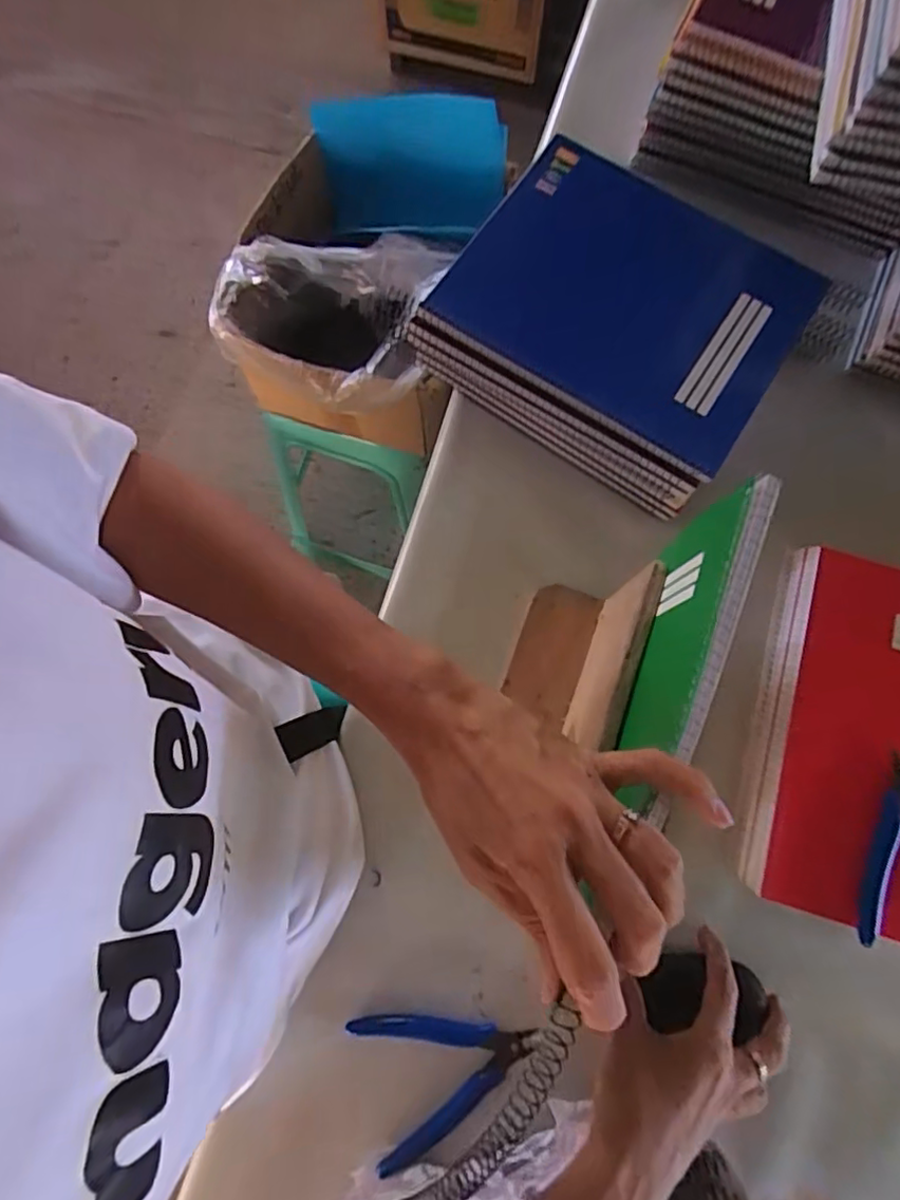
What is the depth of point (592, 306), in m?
0.469
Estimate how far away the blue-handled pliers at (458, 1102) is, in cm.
41.3
